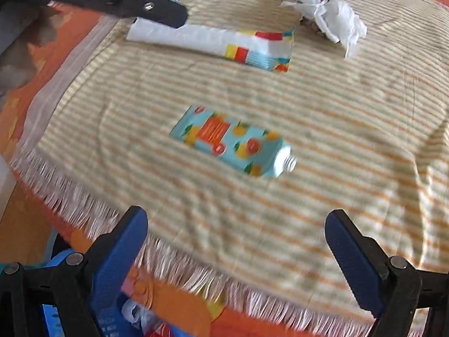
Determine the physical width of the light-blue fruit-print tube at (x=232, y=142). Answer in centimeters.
About 3.7 centimeters across.
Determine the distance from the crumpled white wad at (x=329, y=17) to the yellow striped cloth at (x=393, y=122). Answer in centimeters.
Roughly 11.8 centimeters.
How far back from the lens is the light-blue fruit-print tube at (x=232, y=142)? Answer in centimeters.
19.7 centimeters or so.
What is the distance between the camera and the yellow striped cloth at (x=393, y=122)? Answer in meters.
Close to 0.191 meters.
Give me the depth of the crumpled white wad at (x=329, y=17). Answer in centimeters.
About 21.1 centimeters from the camera.
